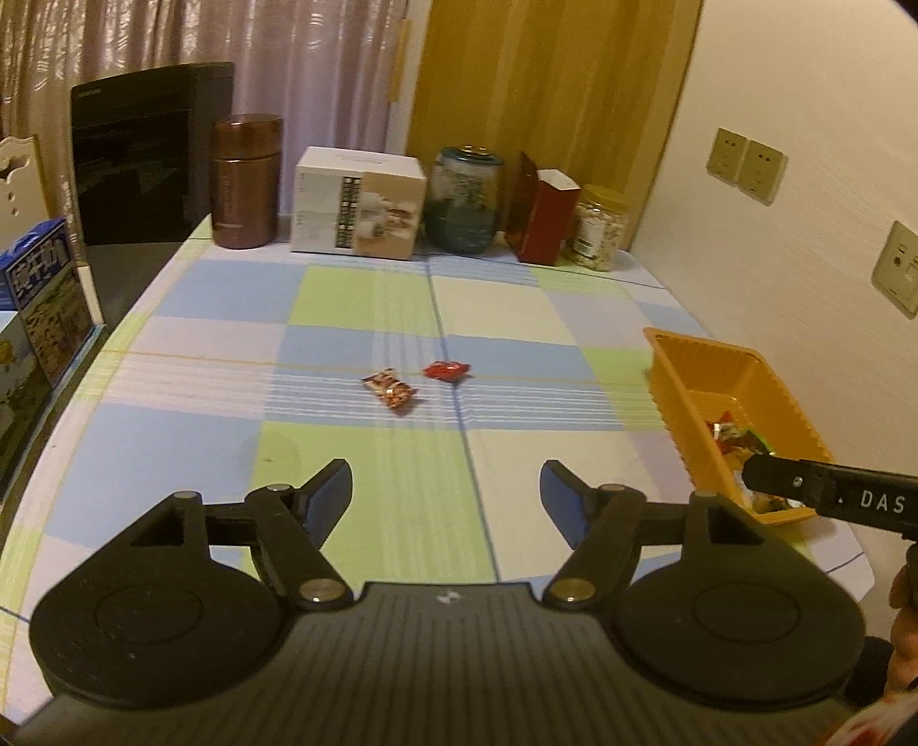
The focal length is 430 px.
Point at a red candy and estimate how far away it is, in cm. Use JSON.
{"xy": [446, 370], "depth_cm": 42.4}
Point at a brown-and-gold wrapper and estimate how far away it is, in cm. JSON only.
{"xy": [391, 391], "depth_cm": 38.4}
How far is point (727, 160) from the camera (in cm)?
54.8
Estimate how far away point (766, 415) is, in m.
0.43
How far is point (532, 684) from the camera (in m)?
0.04
